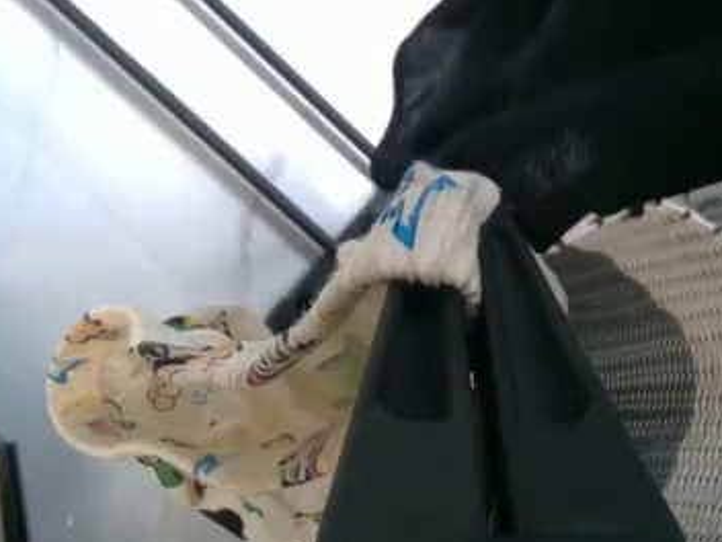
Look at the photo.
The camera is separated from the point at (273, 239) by 87 centimeters.
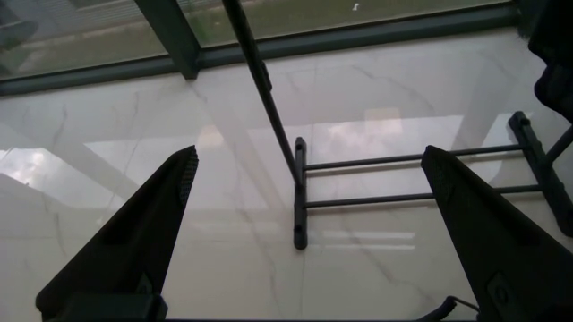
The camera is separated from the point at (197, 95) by 135 centimeters.
